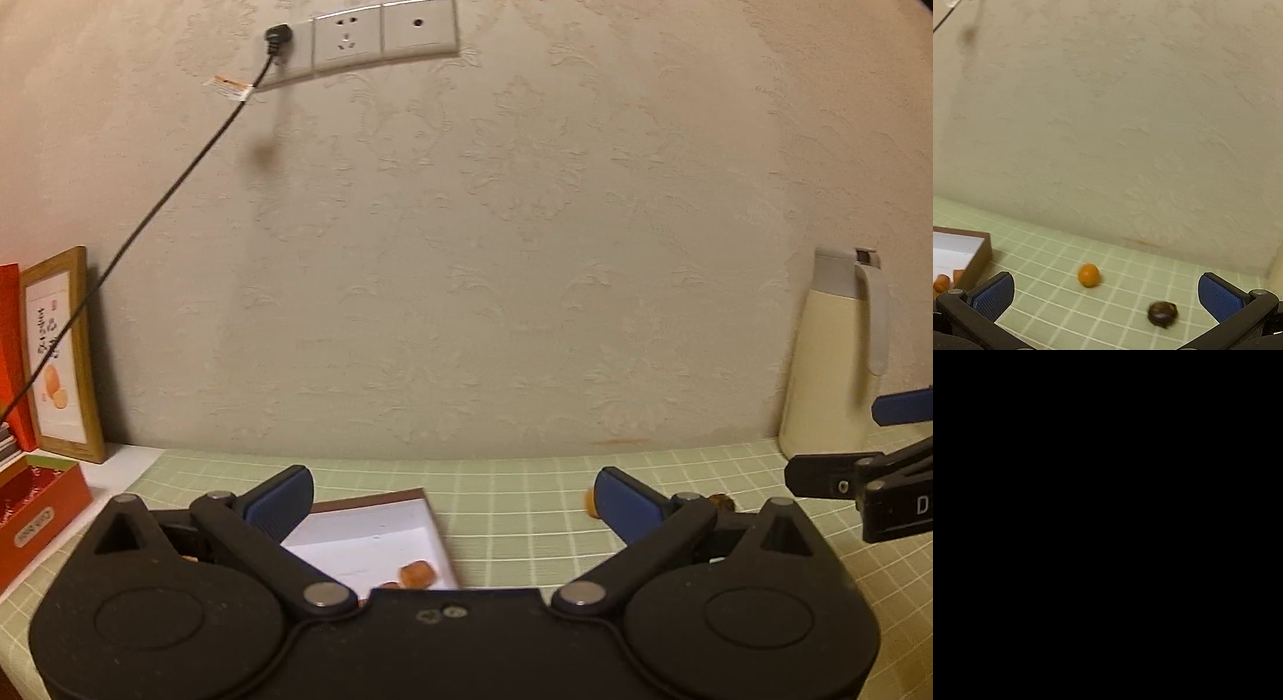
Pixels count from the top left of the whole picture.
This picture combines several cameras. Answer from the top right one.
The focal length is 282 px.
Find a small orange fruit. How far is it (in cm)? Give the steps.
Location: (1088, 275)
Edges: (1089, 263), (1089, 288)
Apparent size = 288 - 263 = 25 px
Real size ≈ 3.6 cm
Distance = focal length · real size / apparent size = 282 · 3.6 / 25 = 40.6 cm
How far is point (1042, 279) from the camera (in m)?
0.406
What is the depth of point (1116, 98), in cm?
43.4
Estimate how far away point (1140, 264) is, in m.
0.457
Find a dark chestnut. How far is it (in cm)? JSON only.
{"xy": [1163, 314], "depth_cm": 33.0}
